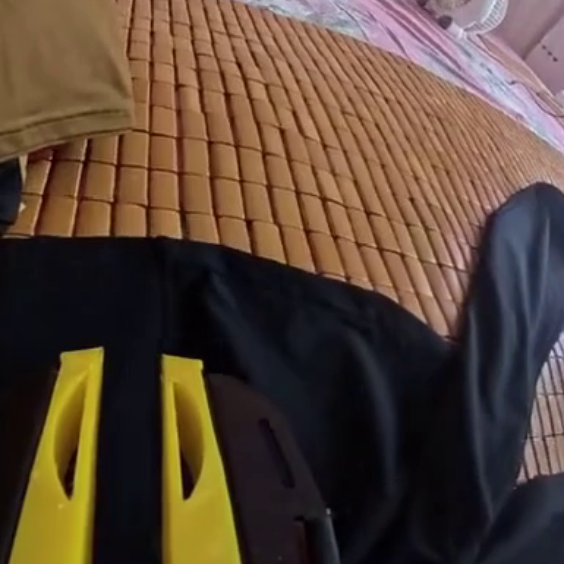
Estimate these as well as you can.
Depth check: is the spot at (x=204, y=160) in front of the spot at (x=0, y=211) from the camera's point of view? Return JSON.
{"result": false}
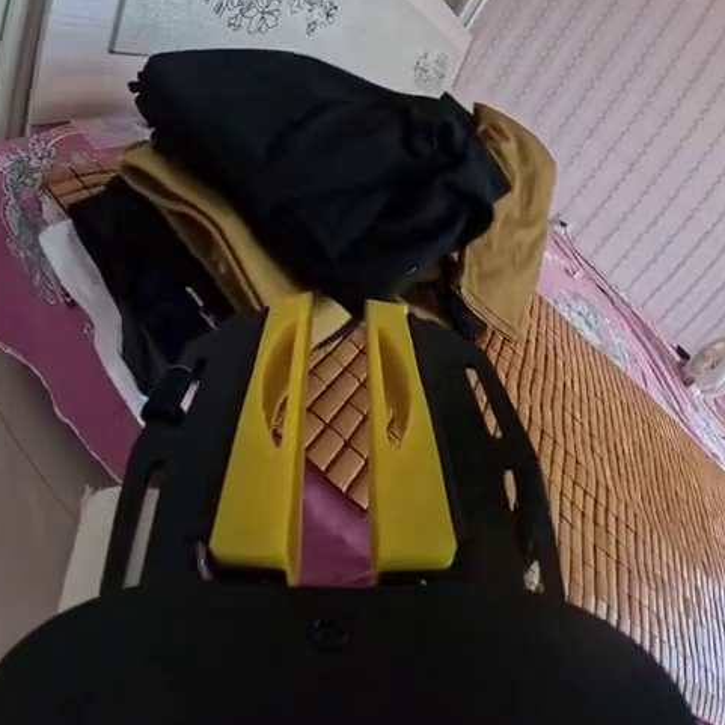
Depth check: is the spot at (x=8, y=517) in front of the spot at (x=362, y=38) from the camera's point of view? Return JSON.
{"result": true}
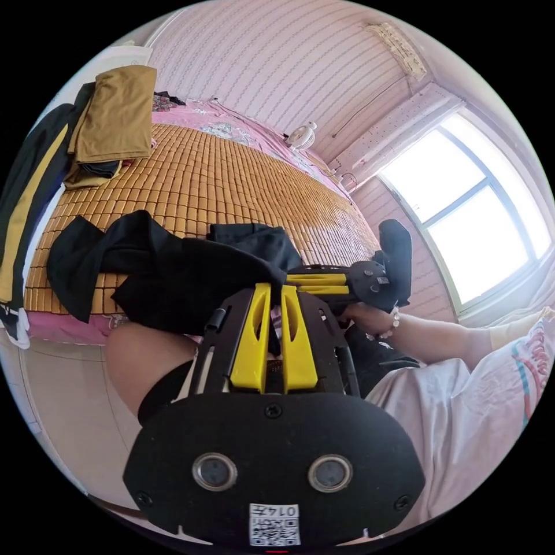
Depth check: is the spot at (x=364, y=250) in front of the spot at (x=184, y=191) from the camera's point of view? Return JSON.
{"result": false}
